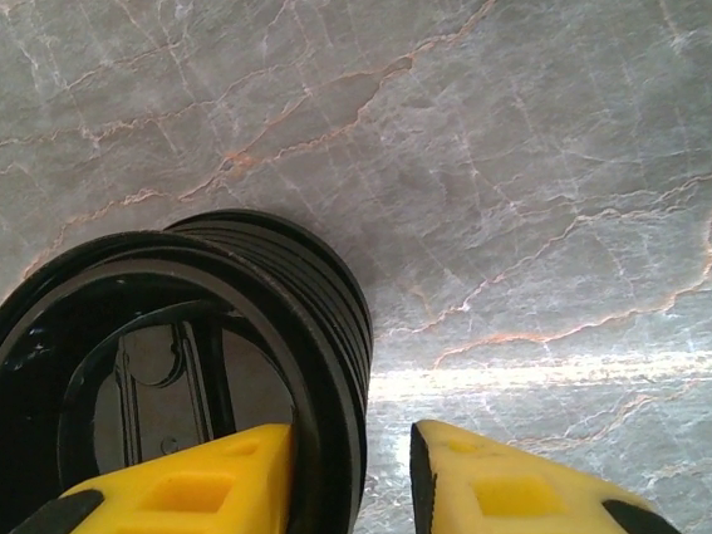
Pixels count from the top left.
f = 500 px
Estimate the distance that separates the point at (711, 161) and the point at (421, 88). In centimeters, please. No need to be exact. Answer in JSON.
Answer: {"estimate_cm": 10}
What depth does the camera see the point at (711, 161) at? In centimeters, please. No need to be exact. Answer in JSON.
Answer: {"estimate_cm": 16}
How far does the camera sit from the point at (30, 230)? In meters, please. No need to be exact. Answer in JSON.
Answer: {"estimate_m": 0.19}
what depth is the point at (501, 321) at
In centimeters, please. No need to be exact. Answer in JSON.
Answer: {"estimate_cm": 18}
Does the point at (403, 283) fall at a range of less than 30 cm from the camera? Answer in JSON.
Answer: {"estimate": true}
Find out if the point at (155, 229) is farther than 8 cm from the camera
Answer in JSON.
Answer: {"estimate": true}
